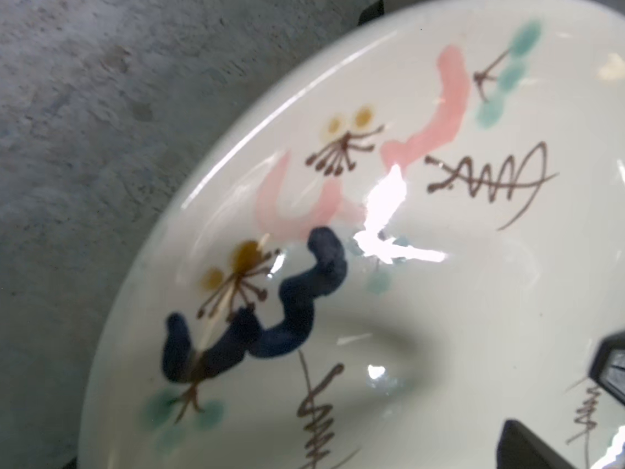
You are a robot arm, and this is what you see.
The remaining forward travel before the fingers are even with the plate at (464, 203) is 3.2 centimetres.
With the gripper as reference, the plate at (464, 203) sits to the right.
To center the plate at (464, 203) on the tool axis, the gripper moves 4.1 centimetres right and 4.6 centimetres up.
